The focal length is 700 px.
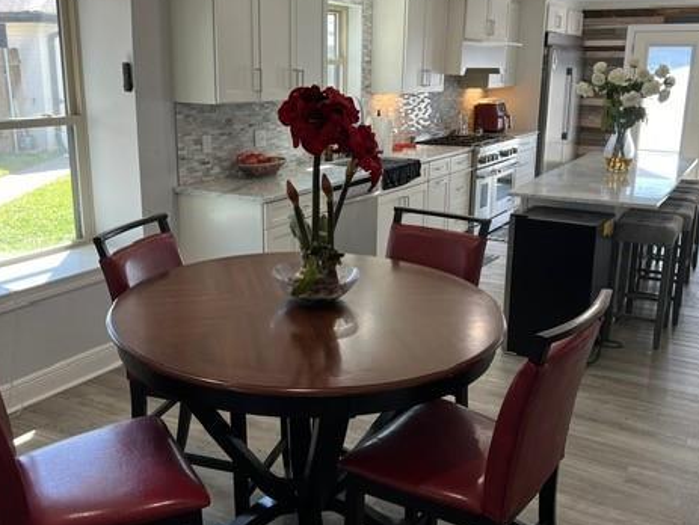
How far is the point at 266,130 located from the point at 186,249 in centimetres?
103

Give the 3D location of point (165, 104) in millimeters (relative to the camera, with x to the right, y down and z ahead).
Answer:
(-997, -855, 3777)

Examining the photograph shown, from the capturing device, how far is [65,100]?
3639 mm

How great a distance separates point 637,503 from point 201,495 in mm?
1684

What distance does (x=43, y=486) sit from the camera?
1647 mm

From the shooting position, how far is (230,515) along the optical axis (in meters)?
2.45

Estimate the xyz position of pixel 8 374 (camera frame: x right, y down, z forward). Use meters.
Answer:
(-1.53, 0.50, 3.16)

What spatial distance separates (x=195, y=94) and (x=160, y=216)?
1.32 m

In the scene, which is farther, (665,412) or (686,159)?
(686,159)

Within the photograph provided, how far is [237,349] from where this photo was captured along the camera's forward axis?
5.79 feet

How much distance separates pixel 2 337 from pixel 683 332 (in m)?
3.72

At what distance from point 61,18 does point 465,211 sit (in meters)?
3.89

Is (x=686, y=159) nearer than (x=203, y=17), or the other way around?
(x=203, y=17)

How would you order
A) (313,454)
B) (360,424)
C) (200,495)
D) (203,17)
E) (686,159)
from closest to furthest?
(200,495) < (313,454) < (360,424) < (203,17) < (686,159)

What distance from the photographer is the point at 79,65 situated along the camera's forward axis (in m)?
3.62

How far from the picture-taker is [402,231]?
277 centimetres

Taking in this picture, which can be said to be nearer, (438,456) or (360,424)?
(438,456)

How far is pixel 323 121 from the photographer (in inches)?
71.7

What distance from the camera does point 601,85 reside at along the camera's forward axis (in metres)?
4.60

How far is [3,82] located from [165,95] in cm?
80

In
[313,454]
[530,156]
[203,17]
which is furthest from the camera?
[530,156]

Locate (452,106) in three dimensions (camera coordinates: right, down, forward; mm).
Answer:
(1032, -1573, 7028)

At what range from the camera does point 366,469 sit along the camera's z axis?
1.77 m
